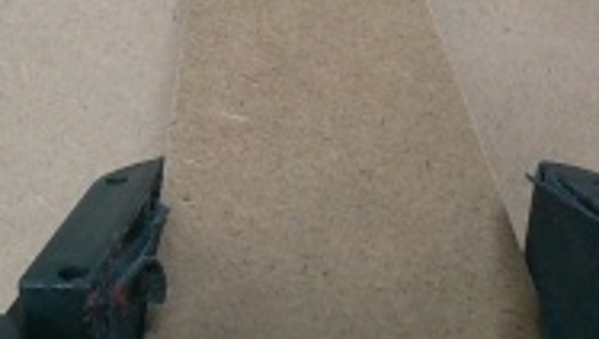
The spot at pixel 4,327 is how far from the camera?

approx. 2.6in

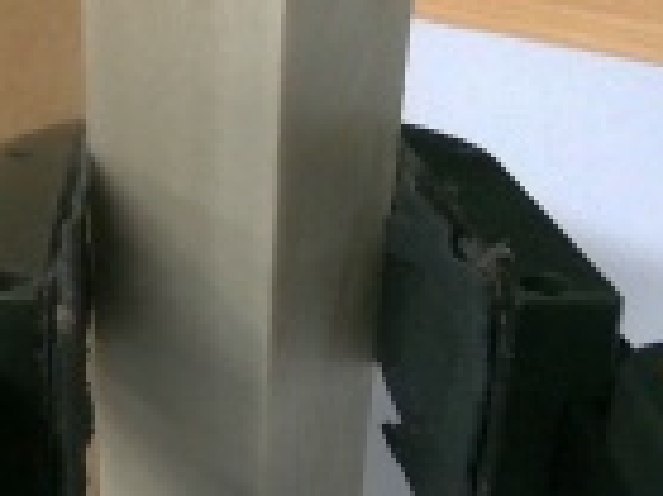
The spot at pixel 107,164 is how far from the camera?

approx. 3.6in

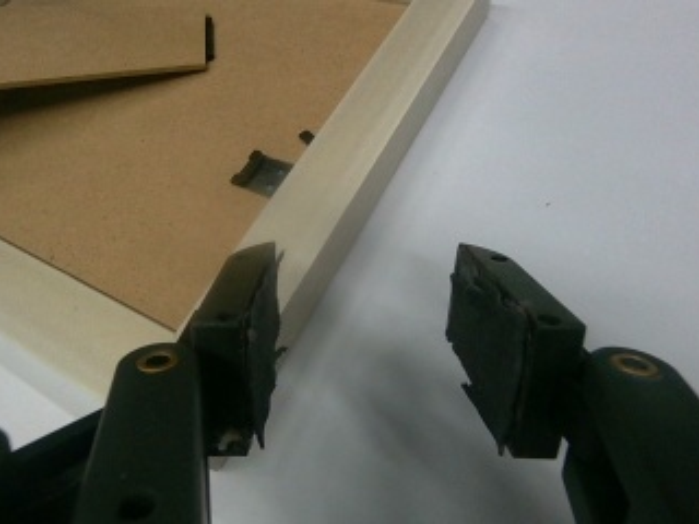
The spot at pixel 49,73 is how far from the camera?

approx. 6.4in

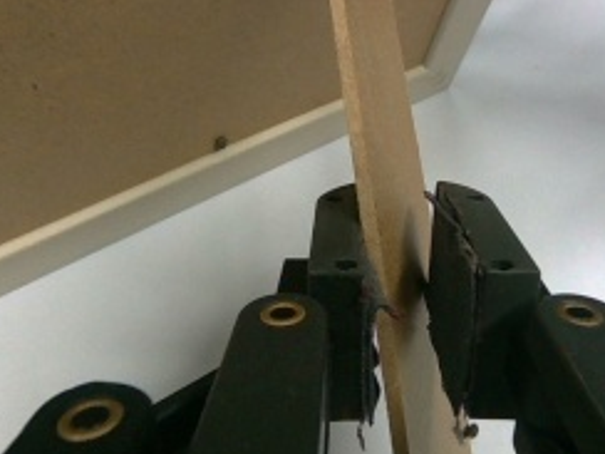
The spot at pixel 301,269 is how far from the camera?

approx. 3.6in

